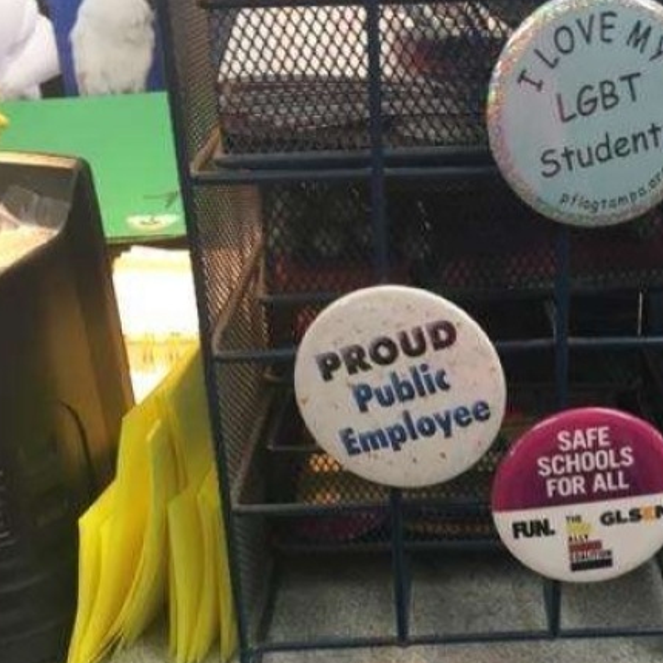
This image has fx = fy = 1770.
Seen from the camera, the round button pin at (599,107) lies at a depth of 56.3 cm.
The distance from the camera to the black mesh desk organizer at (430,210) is 62.3 cm.
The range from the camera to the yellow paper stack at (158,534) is 65.1 cm.
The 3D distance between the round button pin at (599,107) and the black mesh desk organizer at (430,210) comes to 8.6 cm.
